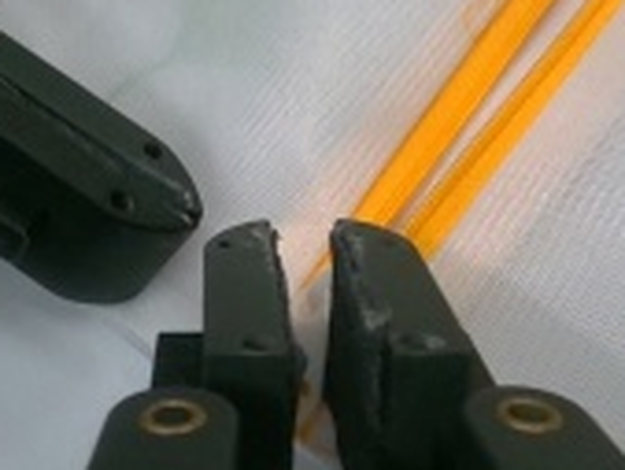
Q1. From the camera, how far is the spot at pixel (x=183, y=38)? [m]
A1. Approximately 0.146 metres

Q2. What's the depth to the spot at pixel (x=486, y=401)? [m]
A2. Approximately 0.069 metres

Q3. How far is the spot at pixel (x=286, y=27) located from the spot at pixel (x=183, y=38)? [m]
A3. Approximately 0.019 metres

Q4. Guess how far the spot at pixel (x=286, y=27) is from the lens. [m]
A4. Approximately 0.142 metres

